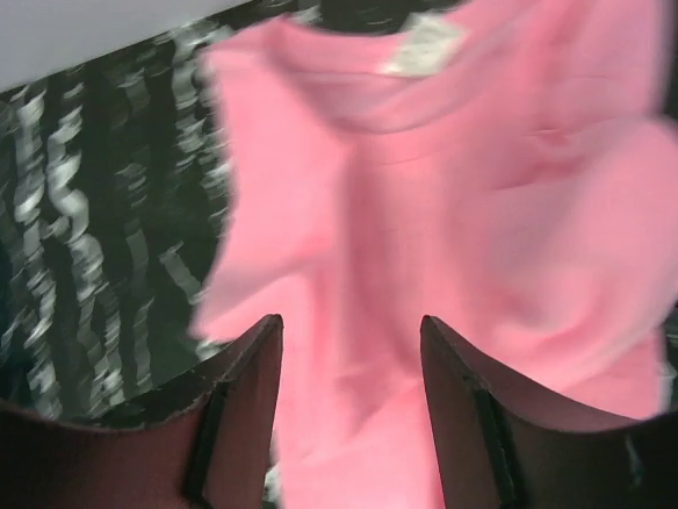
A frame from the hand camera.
[request] If the pink t-shirt at 511,195 were pushed sideways toward the image's nearest edge, would it go right or left?
[reply] Right.
[request] After a vertical flip (top swapped with bottom), which half of the image would the part of the pink t-shirt at 511,195 be in, left or right?
[reply] Right.
[request] From the wrist camera's view, on which side of the gripper, left or right, could another object sit without sharing the tiny white neck tag at 432,42's side?
[reply] Left.
